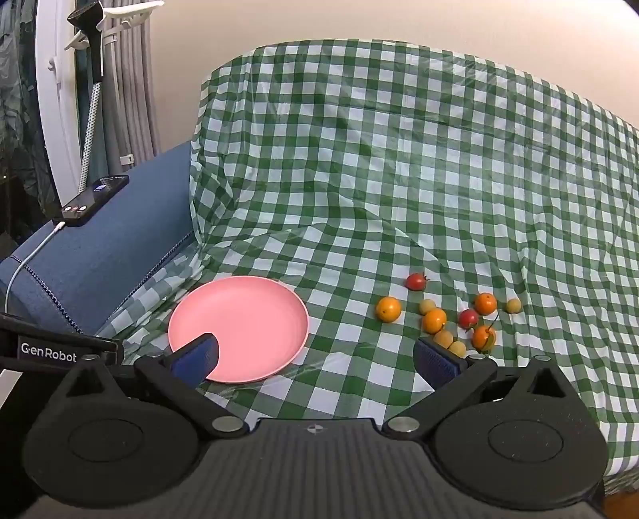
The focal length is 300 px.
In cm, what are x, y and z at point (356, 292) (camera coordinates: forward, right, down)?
(49.1, 6.6, 4.1)

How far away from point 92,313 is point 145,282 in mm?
128

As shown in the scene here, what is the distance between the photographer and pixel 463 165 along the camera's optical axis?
616 millimetres

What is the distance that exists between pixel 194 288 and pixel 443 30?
2.892ft

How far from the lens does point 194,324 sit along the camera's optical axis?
399 mm

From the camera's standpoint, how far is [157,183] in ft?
1.566

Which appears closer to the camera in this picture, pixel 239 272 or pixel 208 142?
pixel 239 272

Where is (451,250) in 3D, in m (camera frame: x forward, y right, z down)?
(0.564, 0.273, -0.033)

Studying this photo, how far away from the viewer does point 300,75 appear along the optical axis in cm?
62.5

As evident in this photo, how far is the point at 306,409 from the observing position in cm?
32.1

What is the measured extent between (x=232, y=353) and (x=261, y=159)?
483 millimetres

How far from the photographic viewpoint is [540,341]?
1.269ft

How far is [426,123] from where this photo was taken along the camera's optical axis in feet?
2.022

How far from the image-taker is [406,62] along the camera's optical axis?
572 mm

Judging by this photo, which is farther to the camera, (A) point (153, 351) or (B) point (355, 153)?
(B) point (355, 153)

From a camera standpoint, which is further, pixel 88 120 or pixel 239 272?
pixel 88 120

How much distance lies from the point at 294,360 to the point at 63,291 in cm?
31.9

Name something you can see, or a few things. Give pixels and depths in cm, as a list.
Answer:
- pink plate [248, 319]: 42.0 cm
- armrest [120, 247]: 37.2 cm
- cloth [399, 159]: 63.8 cm
- fruits [468, 318]: 41.7 cm
- phone [95, 195]: 38.0 cm
